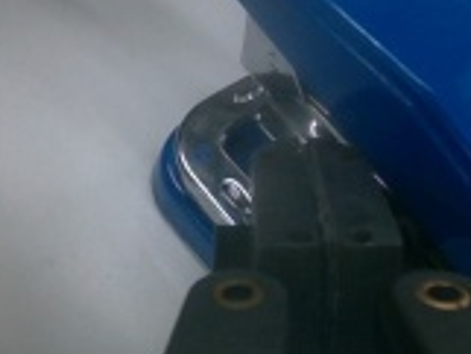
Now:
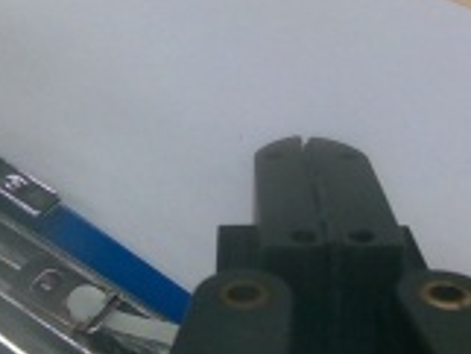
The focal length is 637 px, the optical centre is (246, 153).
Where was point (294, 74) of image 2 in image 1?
out of view
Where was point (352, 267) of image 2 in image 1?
on the gripper
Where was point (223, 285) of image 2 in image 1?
on the gripper
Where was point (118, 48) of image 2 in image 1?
out of view
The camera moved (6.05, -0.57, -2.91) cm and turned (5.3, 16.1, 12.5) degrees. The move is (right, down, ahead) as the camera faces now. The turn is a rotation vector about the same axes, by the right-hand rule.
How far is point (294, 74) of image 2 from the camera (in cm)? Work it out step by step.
In image 1: out of view, so can't triangulate
Depth by eye ~ 24.0 cm
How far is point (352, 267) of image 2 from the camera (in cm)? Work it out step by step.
In image 1: it moves with the camera, so can't triangulate
Depth by eye ~ 7.5 cm
